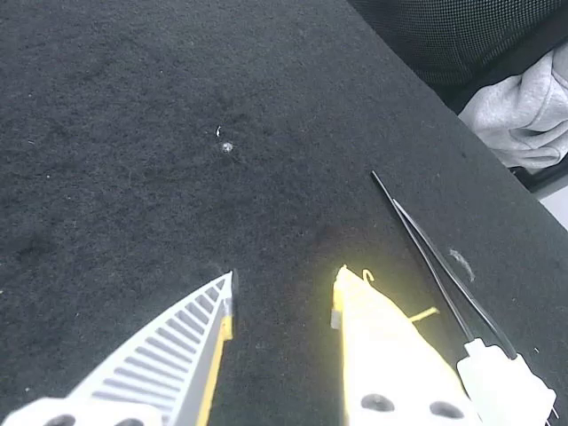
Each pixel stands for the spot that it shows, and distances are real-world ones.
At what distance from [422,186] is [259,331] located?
180mm

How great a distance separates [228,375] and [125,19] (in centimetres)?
21.5

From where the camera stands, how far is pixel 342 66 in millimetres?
333

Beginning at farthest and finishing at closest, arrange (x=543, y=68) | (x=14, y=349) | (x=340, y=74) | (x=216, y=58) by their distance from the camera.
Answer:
(x=543, y=68) > (x=340, y=74) > (x=216, y=58) > (x=14, y=349)

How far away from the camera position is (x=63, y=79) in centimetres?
21.2

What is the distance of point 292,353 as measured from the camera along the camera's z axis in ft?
0.66

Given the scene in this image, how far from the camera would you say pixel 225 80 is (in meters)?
0.27

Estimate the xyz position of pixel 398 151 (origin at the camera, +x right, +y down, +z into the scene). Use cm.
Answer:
(9.6, -4.5, 31.4)

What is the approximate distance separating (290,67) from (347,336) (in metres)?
0.24

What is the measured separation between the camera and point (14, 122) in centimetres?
19.1

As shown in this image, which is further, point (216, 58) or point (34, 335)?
point (216, 58)

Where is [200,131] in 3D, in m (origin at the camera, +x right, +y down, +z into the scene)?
(-0.043, -0.045, 0.236)

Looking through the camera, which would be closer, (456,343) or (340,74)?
(456,343)

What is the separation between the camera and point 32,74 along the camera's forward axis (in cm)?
20.6

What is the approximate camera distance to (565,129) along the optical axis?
50.5 centimetres

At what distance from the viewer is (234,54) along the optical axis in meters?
0.28

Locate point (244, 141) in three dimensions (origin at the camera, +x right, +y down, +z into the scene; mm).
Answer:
(-18, -41, 247)

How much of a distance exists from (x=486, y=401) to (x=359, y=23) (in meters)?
0.32

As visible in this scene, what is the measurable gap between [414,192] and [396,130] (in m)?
0.06

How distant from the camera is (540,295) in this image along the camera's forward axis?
31.2 cm

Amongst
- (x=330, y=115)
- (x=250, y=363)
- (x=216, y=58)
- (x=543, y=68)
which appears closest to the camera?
(x=250, y=363)

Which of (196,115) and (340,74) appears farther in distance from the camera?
(340,74)

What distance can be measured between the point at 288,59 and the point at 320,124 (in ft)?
0.20
